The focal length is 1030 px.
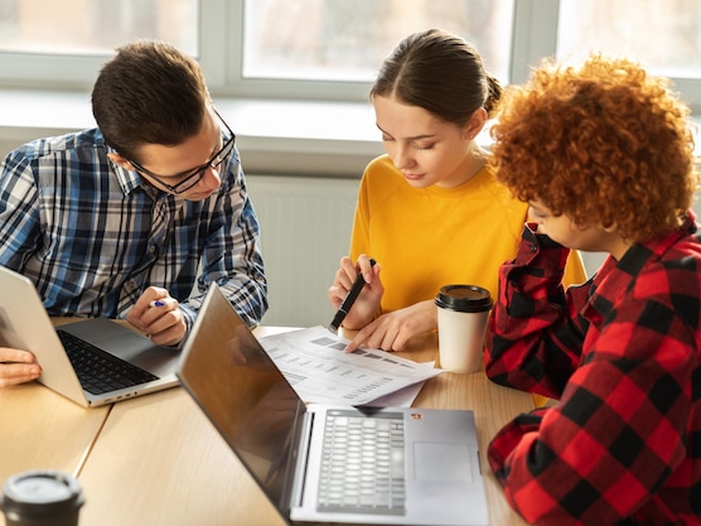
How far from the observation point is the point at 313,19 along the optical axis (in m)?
2.92

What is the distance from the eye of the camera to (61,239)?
72.1 inches

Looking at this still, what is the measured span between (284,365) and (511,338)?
335mm

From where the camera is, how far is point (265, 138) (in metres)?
2.60

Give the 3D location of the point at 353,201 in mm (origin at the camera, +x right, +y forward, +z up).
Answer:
(8, 2748, 164)

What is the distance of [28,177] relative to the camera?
1780 mm

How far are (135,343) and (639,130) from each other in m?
0.84

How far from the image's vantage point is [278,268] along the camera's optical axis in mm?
2827

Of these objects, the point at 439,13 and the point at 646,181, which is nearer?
the point at 646,181

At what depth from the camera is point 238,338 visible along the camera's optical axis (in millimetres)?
1281

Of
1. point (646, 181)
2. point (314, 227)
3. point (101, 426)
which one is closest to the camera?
point (646, 181)

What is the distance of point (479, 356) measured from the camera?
5.08 ft

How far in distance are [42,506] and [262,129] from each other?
1.89m

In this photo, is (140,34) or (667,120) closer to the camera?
(667,120)

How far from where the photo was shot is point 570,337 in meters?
1.49

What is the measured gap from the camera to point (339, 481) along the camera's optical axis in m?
1.18

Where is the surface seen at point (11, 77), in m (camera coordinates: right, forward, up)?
(-0.97, 2.97, 0.53)

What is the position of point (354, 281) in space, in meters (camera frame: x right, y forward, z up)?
(0.01, 1.71, -0.03)

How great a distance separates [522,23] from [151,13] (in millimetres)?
1038

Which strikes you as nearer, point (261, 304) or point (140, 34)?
point (261, 304)

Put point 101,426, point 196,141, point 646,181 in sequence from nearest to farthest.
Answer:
point 646,181 < point 101,426 < point 196,141

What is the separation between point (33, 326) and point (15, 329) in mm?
73

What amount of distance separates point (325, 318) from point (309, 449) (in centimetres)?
162
